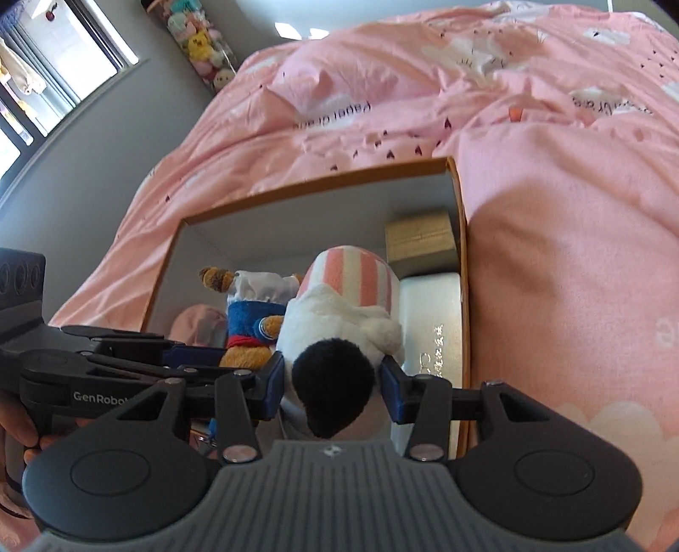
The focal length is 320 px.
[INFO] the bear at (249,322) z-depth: 204 mm.
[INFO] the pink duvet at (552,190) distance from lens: 188 mm.
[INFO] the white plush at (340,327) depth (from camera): 127 mm.
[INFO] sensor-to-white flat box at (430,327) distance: 249 mm.
